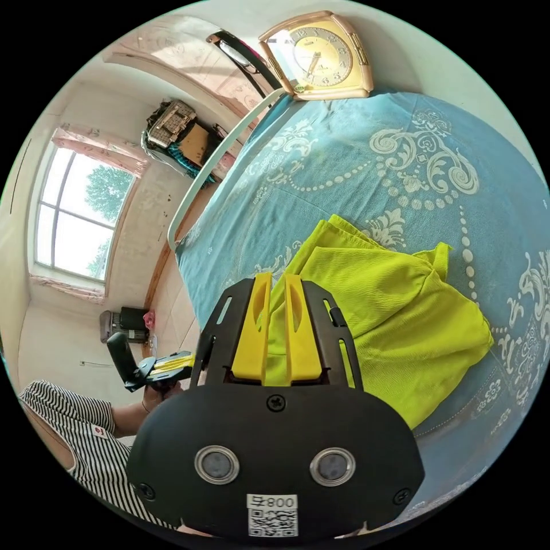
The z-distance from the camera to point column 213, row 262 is 54 cm.
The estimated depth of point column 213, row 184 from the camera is 224 cm.
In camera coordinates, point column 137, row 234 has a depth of 244 cm.
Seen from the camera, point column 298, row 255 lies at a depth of 30 cm.
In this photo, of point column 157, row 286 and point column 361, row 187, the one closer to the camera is point column 361, row 187.
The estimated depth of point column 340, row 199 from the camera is 32 cm.
